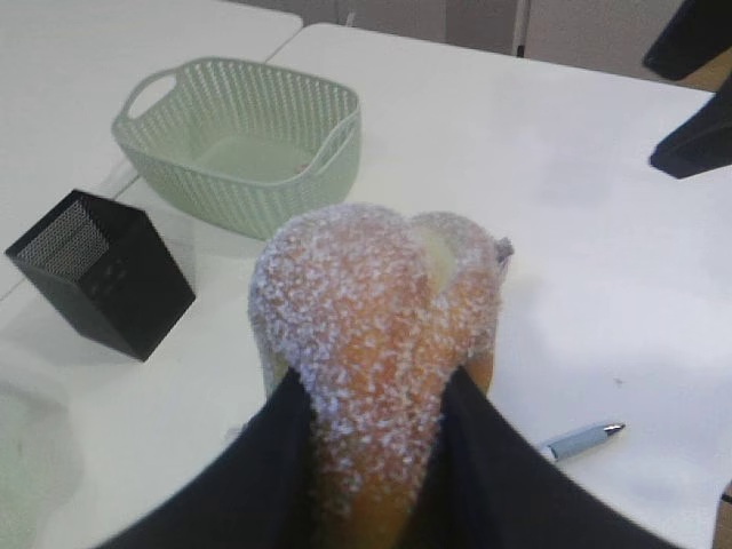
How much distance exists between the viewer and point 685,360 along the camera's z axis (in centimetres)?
41.4

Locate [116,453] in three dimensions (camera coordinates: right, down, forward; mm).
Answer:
(-179, 141, 405)

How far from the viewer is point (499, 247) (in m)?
0.462

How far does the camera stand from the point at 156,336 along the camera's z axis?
46.0 centimetres

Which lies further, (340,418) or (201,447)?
(201,447)

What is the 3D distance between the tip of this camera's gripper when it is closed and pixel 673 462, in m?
0.333

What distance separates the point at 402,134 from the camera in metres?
0.613

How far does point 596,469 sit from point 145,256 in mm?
348

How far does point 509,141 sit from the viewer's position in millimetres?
589

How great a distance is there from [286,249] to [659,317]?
417mm

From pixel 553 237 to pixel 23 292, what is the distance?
476mm

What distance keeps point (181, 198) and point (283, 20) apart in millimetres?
404

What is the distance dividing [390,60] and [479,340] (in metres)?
0.660

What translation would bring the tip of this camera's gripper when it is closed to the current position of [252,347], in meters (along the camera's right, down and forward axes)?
(-0.094, 0.041, 0.332)

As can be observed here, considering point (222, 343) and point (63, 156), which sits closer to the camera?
point (222, 343)

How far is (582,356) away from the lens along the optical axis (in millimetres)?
423

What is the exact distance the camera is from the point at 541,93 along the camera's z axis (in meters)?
0.639

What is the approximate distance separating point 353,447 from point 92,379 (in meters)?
0.423

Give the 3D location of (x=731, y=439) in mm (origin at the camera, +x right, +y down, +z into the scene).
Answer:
(242, 122, 376)

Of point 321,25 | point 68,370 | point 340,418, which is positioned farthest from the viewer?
point 321,25

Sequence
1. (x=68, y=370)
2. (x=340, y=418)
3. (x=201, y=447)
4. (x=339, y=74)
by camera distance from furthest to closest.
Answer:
1. (x=339, y=74)
2. (x=68, y=370)
3. (x=201, y=447)
4. (x=340, y=418)

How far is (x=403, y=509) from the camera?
8.8 centimetres

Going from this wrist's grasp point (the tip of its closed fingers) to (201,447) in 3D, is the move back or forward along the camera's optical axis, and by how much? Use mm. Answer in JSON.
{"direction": "forward", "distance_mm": 282}

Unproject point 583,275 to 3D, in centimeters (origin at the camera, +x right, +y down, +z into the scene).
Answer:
(18.1, 1.6, 47.1)

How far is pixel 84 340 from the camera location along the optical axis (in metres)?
0.472

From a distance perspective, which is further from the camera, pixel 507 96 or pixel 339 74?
pixel 339 74

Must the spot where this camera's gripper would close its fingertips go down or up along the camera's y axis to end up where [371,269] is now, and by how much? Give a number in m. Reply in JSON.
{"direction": "up", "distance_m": 0.030}
